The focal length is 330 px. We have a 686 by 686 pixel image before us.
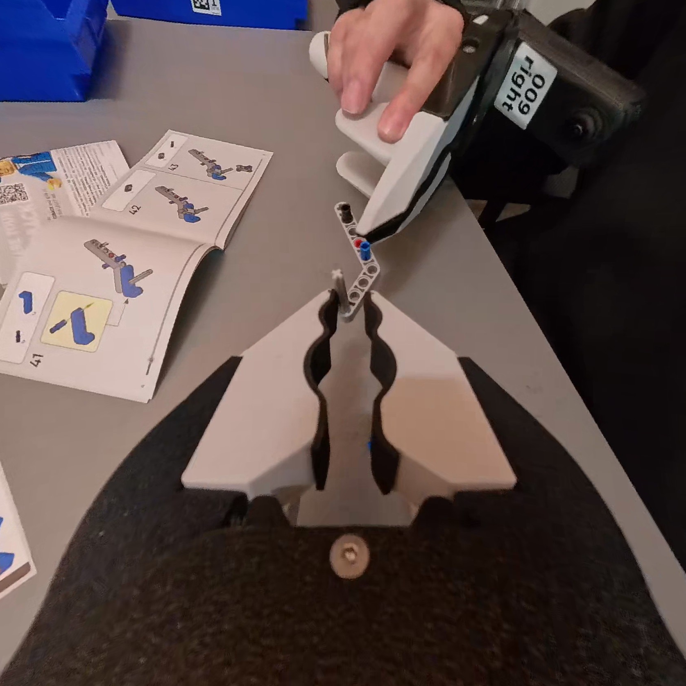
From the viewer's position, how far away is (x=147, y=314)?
207mm

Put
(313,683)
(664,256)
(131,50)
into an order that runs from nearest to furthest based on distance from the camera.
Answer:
(313,683) → (664,256) → (131,50)

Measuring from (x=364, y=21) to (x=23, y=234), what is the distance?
268 millimetres

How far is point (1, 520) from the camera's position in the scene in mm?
168

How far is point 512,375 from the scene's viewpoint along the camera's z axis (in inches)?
9.13

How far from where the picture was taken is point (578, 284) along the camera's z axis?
0.806 ft

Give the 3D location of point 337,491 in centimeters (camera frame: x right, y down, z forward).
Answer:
(-0.3, 8.2, 18.7)

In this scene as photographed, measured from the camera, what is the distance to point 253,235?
27.0 centimetres

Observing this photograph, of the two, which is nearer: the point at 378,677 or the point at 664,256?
the point at 378,677

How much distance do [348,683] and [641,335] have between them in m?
0.257

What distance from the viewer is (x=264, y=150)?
32.3cm

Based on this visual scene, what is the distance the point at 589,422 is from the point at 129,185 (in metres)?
0.391

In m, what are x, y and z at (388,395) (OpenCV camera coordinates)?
(0.012, 0.013, 0.085)

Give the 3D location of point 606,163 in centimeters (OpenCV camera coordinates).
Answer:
(19.4, -13.3, 23.1)

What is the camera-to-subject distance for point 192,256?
0.223 m

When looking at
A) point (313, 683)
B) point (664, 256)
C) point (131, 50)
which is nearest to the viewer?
point (313, 683)

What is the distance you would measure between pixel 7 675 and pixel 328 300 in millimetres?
107

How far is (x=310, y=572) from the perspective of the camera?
0.163 feet

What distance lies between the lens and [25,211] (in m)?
0.250

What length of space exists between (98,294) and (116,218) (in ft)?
0.266

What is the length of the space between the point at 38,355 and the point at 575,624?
265 millimetres

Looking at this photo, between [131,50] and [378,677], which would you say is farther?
[131,50]
